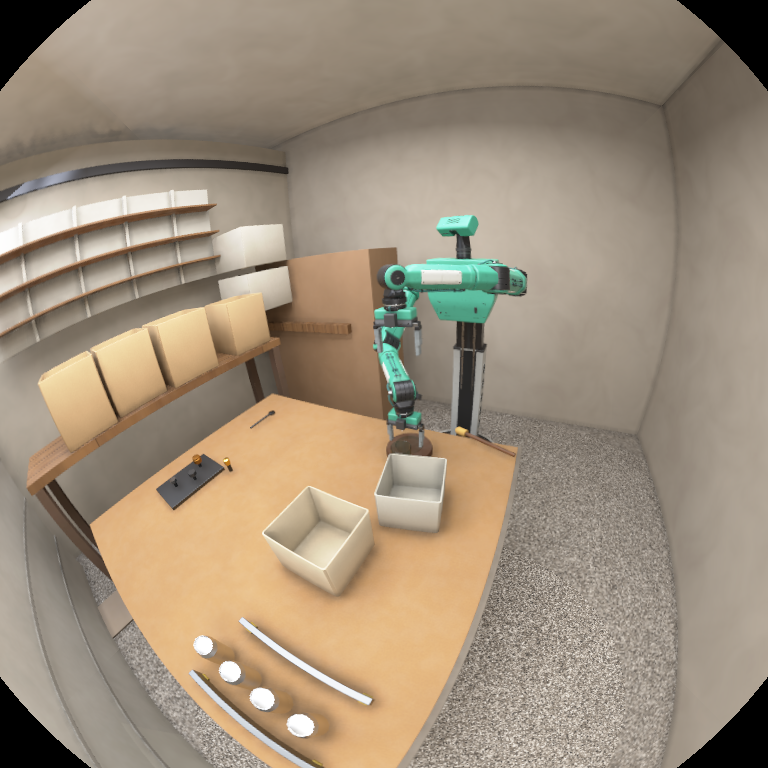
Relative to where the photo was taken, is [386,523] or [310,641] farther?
[386,523]

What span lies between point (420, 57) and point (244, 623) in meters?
2.995

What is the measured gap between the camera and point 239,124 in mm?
1707

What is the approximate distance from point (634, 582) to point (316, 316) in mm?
2879

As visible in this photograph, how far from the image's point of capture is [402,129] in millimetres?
1894

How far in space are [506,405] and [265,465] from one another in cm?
225.0

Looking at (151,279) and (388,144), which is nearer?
(151,279)

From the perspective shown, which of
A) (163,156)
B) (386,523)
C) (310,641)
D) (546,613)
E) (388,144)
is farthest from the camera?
(388,144)

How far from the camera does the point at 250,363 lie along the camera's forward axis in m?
2.127

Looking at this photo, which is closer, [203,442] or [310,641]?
[310,641]

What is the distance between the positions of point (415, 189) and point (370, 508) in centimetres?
246.0

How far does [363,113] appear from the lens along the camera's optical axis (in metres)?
1.931

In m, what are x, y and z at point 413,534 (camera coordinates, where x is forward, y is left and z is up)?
(0.845, -0.094, -0.482)

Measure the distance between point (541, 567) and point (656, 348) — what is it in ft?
6.612

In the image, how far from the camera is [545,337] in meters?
2.201

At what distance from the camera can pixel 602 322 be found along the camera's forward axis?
1.893 metres

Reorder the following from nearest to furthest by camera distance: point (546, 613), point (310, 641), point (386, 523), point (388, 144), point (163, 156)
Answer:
point (310, 641), point (386, 523), point (546, 613), point (163, 156), point (388, 144)

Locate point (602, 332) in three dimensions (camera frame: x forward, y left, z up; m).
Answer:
(1.924, -1.820, 0.429)

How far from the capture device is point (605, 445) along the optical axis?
6.653 ft

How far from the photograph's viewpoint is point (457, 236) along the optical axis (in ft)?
3.932

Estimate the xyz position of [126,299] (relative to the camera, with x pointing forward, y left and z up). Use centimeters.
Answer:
(136.2, 173.8, 57.0)

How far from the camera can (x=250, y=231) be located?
1.710 m

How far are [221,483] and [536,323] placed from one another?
8.103 feet
